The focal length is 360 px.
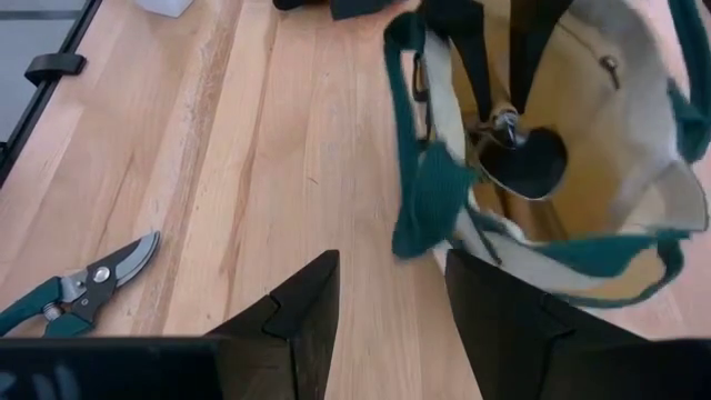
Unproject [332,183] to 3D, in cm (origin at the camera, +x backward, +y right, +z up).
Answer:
(-31.3, -2.1, 1.5)

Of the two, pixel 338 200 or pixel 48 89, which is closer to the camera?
pixel 338 200

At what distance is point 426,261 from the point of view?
10.95 inches

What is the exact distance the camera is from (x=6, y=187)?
32.3 centimetres

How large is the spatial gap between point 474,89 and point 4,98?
0.471 meters

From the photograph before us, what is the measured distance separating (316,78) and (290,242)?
0.181 meters

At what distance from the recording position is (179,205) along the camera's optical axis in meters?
0.309

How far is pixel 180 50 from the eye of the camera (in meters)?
0.399

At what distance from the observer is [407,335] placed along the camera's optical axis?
0.833 ft

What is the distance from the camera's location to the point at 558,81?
0.771 ft

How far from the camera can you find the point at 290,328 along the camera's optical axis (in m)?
0.061

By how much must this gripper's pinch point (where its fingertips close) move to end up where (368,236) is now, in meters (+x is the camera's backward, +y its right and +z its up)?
(-0.181, -0.002, -0.009)

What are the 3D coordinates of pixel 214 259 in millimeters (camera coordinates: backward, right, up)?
(-285, -113, -46)

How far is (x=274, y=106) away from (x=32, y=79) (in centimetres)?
27.6

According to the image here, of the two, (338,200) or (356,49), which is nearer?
(338,200)

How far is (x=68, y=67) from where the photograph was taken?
385 mm

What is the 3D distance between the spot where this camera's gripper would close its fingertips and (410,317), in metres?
0.166

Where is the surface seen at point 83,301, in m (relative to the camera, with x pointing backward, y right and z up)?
(-0.262, -0.201, -0.073)

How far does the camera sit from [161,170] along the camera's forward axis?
1.070 ft

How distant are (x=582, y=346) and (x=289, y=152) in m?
0.300

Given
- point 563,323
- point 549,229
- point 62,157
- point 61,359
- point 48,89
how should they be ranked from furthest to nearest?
point 48,89, point 62,157, point 549,229, point 563,323, point 61,359

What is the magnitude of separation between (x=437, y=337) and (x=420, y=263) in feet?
0.177

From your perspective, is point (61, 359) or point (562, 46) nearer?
point (61, 359)

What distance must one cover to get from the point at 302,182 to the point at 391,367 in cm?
16.3

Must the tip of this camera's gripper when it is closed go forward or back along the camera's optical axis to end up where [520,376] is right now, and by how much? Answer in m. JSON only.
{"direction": "back", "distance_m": 0.042}

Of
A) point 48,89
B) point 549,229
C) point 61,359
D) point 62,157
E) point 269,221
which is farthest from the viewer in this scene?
point 48,89

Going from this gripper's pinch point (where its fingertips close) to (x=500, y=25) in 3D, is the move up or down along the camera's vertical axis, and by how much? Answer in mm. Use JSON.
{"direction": "up", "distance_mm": 124}
